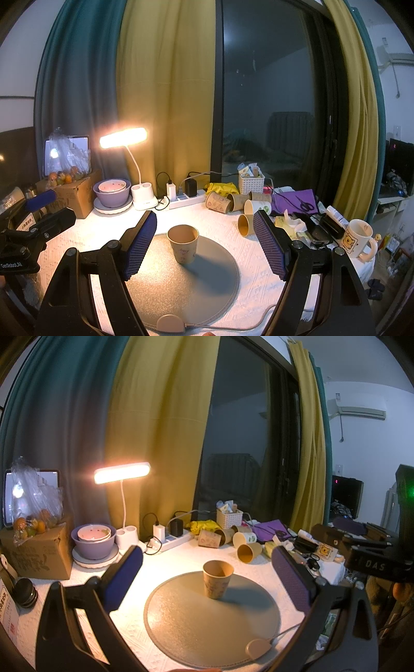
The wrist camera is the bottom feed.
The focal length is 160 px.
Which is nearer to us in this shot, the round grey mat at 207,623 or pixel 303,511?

The round grey mat at 207,623 sits closer.

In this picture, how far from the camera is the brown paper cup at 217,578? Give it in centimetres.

Close to 31.7 cm.

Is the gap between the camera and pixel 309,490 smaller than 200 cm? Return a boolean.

true

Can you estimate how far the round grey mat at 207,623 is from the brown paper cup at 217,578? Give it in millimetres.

The distance is about 107 mm.

